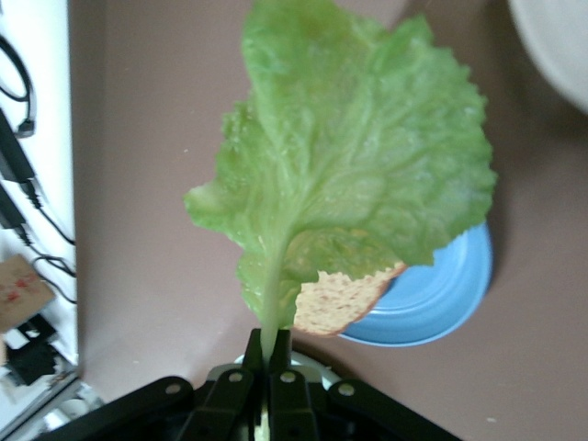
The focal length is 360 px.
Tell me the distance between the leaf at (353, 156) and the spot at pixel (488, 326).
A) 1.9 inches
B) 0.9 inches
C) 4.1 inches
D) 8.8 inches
D
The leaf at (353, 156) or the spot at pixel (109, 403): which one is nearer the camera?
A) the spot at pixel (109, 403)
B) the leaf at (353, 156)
A
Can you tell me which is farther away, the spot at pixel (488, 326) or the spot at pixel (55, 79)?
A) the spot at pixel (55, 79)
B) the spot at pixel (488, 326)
A
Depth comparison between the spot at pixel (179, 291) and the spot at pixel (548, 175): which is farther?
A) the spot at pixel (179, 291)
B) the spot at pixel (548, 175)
A
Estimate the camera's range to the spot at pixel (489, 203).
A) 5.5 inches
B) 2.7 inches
A
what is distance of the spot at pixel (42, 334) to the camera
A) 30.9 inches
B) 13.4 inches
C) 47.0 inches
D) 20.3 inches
A
